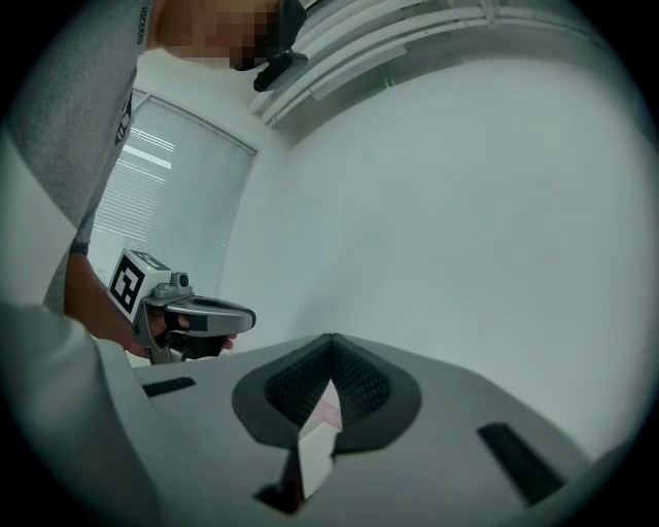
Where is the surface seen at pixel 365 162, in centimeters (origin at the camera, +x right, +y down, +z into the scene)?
(14.8, -42.9, 60.1)

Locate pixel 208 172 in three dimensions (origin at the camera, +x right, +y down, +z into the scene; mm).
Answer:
(-847, -613, 827)

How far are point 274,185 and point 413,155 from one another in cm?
104.2

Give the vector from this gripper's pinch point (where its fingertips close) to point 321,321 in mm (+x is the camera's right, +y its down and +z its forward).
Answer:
(-28, 185, 475)

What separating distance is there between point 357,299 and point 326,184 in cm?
57.1

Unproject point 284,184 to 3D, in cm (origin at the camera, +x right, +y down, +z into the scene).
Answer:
(-33.1, -54.7, 102.9)

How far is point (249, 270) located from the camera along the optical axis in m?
1.00

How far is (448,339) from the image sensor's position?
33.6 centimetres

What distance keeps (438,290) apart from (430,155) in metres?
0.45

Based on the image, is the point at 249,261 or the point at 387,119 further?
the point at 249,261

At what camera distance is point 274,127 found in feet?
3.63

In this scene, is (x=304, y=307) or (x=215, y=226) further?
(x=215, y=226)

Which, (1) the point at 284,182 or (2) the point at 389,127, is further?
(1) the point at 284,182

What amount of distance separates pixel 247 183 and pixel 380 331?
1.25m

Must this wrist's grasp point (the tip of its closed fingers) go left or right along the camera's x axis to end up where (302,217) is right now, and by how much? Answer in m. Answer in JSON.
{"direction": "left", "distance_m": 0.146}

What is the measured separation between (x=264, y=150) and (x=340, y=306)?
4.373 ft

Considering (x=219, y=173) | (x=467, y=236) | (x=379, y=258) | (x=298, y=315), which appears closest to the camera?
(x=467, y=236)

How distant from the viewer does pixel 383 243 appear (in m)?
0.51

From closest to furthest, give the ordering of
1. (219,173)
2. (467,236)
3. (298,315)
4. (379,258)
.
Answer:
(467,236)
(379,258)
(298,315)
(219,173)

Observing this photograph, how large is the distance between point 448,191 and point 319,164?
2.309ft

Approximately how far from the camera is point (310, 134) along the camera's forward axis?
1017mm

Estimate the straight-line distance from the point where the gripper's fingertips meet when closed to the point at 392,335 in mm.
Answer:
408

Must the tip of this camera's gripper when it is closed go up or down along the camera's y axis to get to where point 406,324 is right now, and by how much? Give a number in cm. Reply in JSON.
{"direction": "down", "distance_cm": 13.5}

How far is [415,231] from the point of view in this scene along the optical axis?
0.44 metres

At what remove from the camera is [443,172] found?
1.290ft

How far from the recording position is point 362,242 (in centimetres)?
55.5

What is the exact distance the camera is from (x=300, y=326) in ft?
2.09
